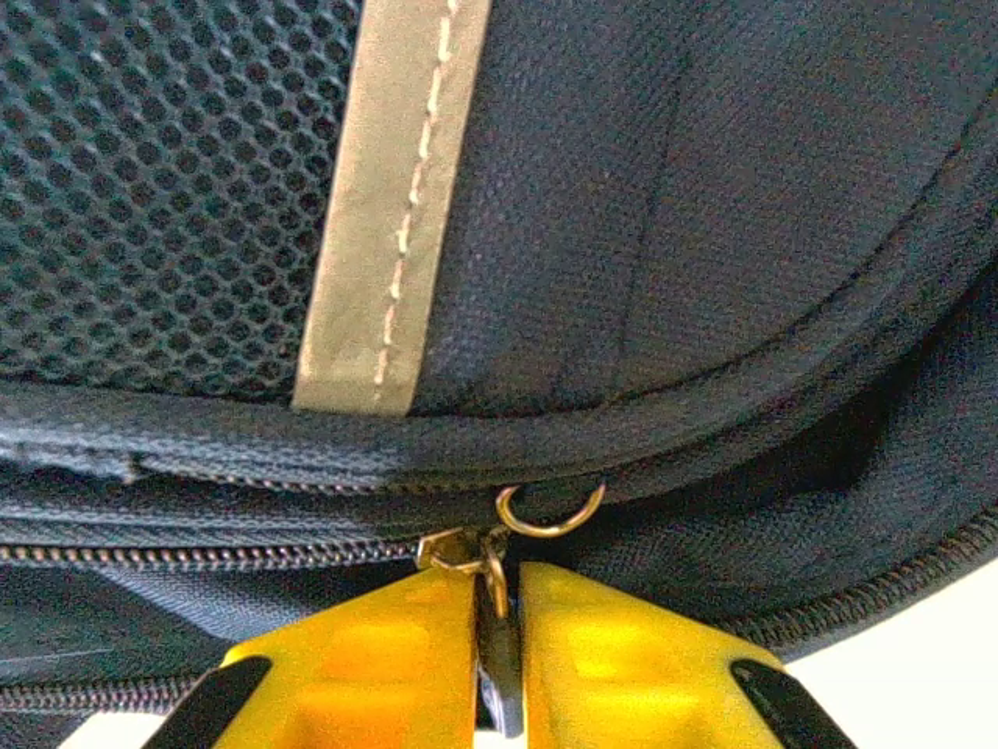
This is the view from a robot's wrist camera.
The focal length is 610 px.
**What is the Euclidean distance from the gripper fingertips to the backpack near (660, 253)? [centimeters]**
5.6 centimeters

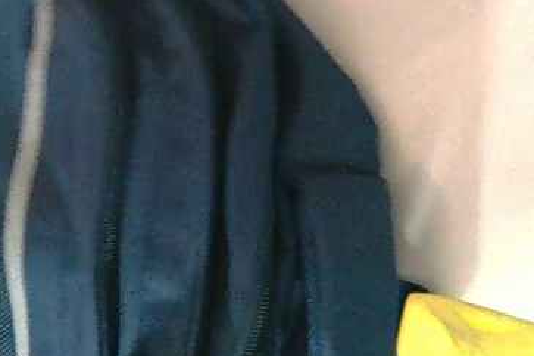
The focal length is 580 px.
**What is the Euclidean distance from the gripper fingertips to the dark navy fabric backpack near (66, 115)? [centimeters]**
17.6 centimeters

